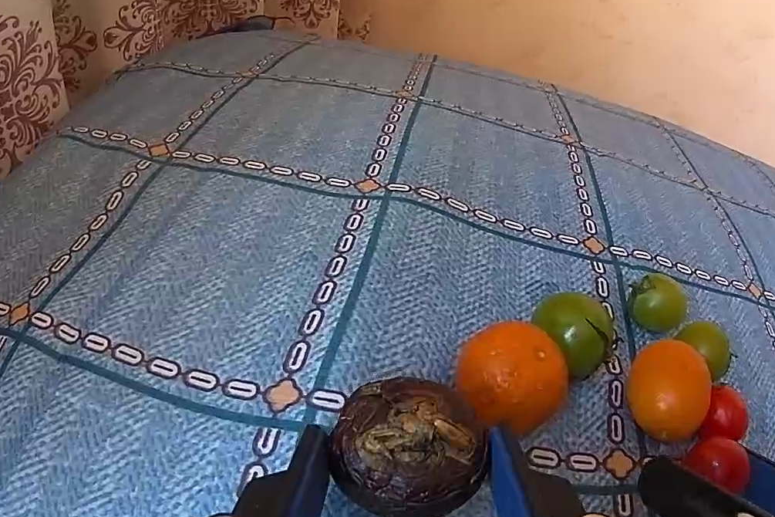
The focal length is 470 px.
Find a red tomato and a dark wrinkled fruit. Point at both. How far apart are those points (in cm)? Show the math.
Red tomato: at (715, 458), depth ≈ 14.4 cm
Dark wrinkled fruit: at (406, 440), depth ≈ 10.9 cm
Offset across the image ≈ 11.8 cm
Depth offset = 14.4 - 10.9 = 3.5 cm
Total distance = √(offset across the image² + depth offset²) = √(11.8² + 3.5²) = 12.3 cm
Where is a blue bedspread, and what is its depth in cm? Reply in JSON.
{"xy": [265, 221], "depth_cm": 21.2}
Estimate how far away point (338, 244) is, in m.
0.208
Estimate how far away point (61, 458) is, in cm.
12.2
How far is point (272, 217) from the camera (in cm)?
21.4
